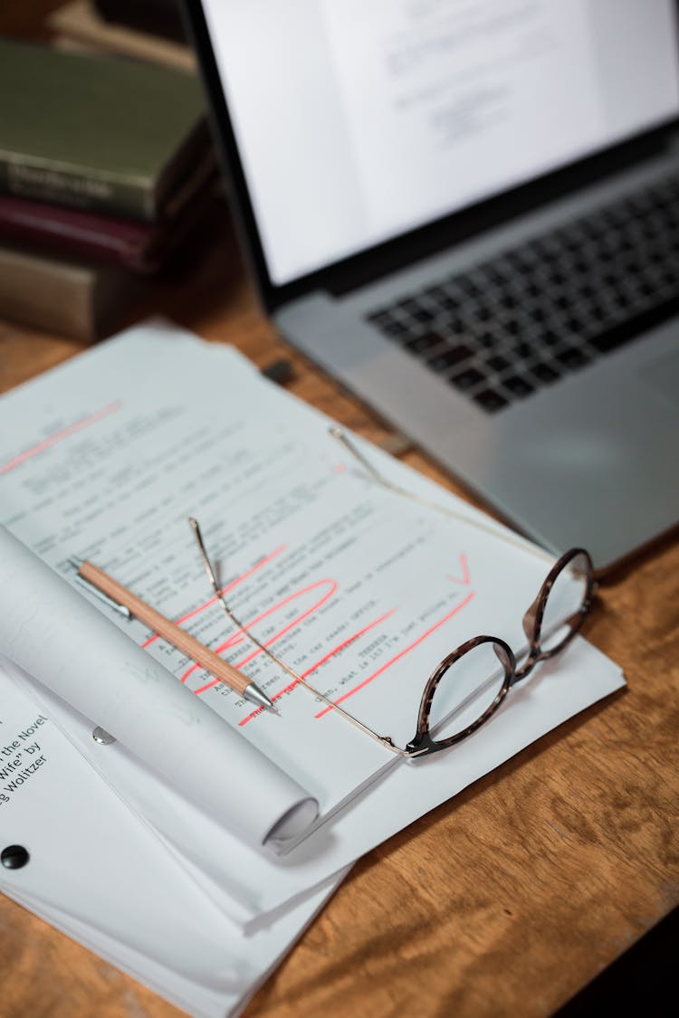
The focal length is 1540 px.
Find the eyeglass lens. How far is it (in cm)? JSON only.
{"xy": [466, 691], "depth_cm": 70.0}
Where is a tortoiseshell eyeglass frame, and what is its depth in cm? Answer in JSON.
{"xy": [434, 680], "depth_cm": 67.1}
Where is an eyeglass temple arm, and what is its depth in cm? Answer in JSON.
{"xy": [276, 659], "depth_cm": 71.1}
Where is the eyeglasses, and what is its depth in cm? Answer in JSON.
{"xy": [476, 657], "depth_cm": 71.5}
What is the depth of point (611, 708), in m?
0.717
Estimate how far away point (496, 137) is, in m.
0.942
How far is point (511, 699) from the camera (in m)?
0.708
